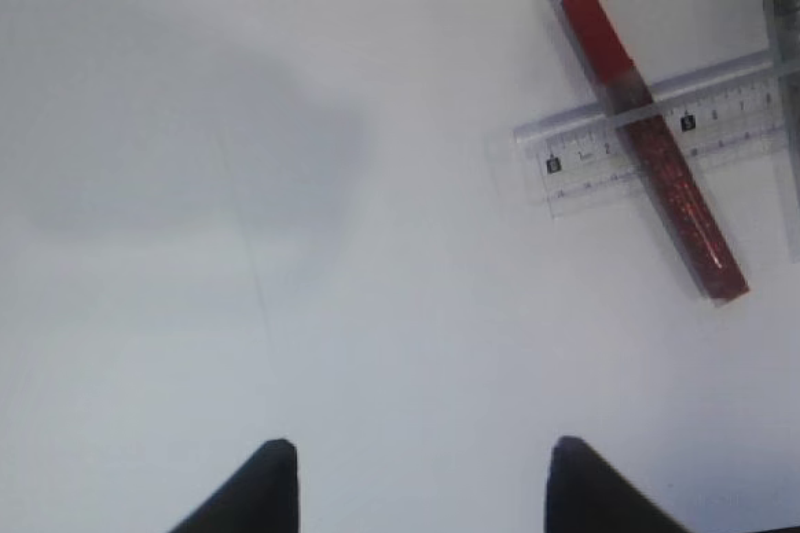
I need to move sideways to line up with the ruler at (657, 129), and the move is 86mm to the right.
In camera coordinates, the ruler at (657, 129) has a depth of 246mm.
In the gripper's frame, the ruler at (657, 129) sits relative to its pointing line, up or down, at 44mm up.
